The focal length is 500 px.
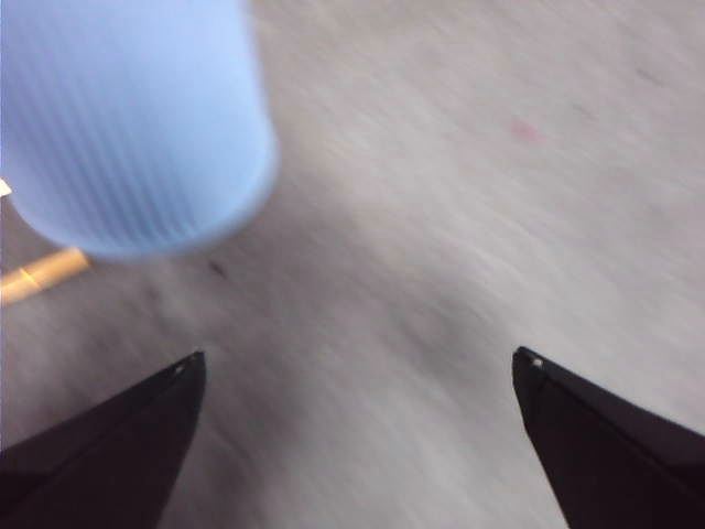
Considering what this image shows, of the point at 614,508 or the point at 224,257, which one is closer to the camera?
the point at 614,508

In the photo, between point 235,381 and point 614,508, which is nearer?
point 614,508

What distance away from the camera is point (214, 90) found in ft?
0.411

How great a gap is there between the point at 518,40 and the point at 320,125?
133 mm

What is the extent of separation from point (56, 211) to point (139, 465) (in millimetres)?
83

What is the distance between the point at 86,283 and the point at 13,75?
108mm

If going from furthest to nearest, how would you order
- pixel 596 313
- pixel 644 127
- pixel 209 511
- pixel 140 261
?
pixel 644 127 > pixel 596 313 > pixel 140 261 > pixel 209 511

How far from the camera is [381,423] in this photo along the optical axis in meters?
0.193

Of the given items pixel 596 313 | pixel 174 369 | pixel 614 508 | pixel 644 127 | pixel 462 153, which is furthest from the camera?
pixel 644 127

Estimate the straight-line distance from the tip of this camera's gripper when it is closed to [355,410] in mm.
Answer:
68

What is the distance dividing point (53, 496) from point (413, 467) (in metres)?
0.138

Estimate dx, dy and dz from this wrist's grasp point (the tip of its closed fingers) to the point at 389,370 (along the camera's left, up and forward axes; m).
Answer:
(-0.012, -0.016, 0.069)

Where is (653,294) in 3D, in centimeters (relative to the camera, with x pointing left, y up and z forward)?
(-13.6, -1.4, 23.4)

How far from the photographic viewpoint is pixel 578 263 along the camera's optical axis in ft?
0.769

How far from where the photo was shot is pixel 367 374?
0.655ft

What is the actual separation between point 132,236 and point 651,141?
10.33 inches

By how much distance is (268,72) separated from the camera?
0.252 m

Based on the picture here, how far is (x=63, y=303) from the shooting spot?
0.632 feet

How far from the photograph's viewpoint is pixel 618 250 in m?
0.241

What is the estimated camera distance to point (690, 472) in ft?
0.242

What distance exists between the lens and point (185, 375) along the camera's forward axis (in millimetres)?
115

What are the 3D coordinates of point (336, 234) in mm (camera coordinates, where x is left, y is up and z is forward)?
(11, 14, 222)

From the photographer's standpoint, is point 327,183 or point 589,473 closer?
point 589,473

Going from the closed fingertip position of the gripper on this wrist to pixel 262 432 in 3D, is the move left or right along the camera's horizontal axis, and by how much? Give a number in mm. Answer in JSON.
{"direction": "left", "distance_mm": 36}

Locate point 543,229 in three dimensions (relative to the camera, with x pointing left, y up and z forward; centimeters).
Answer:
(-8.7, 1.7, 23.9)

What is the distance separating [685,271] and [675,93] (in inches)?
4.56

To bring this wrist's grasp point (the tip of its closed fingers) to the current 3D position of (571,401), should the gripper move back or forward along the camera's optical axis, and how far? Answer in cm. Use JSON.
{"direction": "back", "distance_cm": 3.0}
